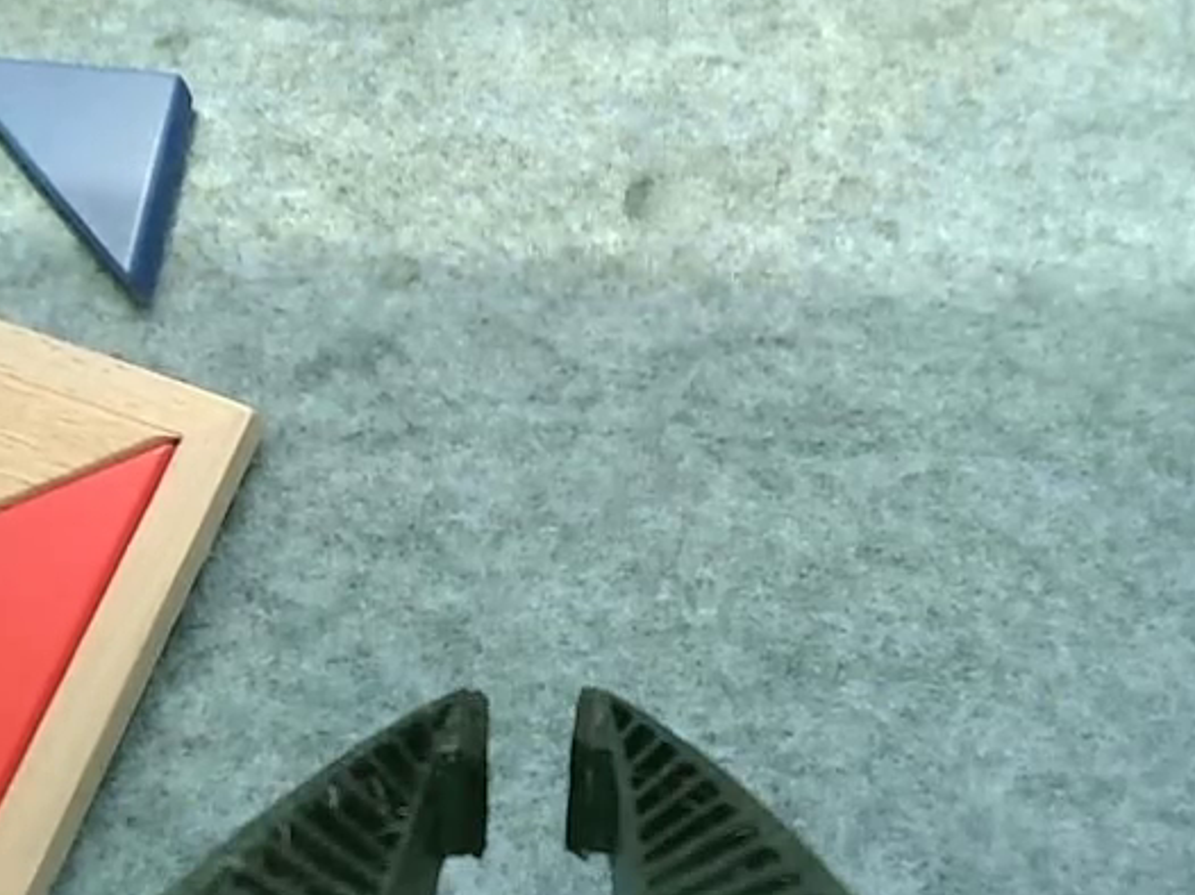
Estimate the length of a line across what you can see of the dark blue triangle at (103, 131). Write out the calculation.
Real size ~ 3.3 cm
Edge pixels: (39, 186), (172, 75)
Apparent size = sqrt((172 - 39)**2 + (186 - 75)**2) = 173 px
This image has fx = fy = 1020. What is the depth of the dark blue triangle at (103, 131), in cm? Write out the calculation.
Distance = focal length * real size / apparent size = 1020 * 3.3 / 173 = 19.5 cm
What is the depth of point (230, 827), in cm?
16.6
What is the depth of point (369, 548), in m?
0.18
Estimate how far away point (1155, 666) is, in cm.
17.9
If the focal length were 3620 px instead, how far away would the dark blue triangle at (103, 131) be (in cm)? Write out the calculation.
Distance = focal length * real size / apparent size = 3620 * 3.3 / 173 = 69.1 cm
